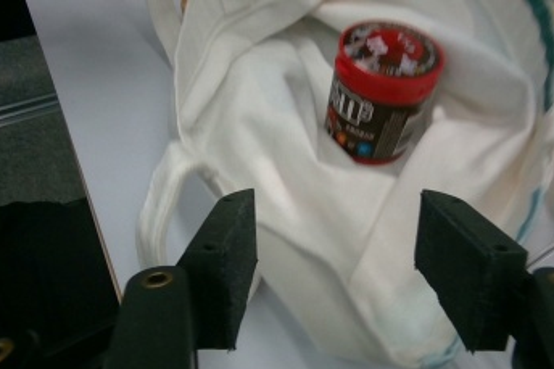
Q: What length does the jar at [384, 92] have? (Unit: m) No need to be exact. Answer in JSON.
A: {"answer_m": 0.09}
Q: How wide does the jar at [384, 92] measure? (Unit: m) No need to be exact. Answer in JSON.
A: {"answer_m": 0.06}
Q: Let me know the depth of the jar at [384, 92]. (Unit: m) No need to be exact. Answer in JSON.
A: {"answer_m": 0.20}
